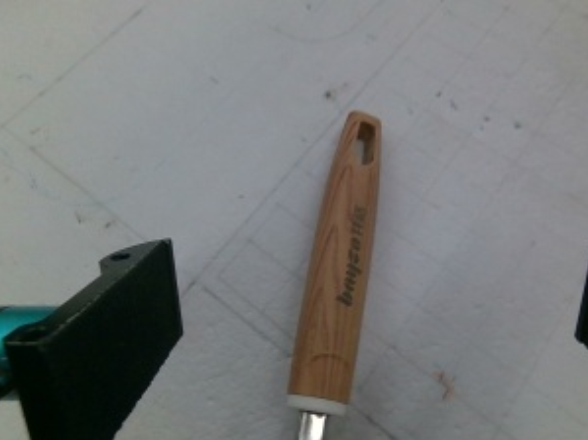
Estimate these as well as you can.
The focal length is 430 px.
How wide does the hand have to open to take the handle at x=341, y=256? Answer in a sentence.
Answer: The handle at x=341, y=256 is approximately 21 mm in width.
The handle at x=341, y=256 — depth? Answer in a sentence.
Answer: The camera's distance to the handle at x=341, y=256 comes out to 154 mm.
